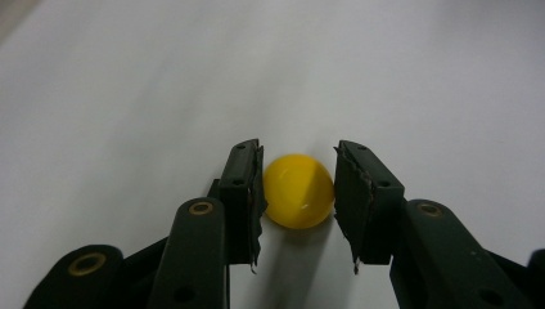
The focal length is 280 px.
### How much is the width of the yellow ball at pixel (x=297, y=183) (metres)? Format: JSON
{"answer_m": 0.023}

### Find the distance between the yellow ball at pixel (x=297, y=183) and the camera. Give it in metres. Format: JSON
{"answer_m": 0.092}

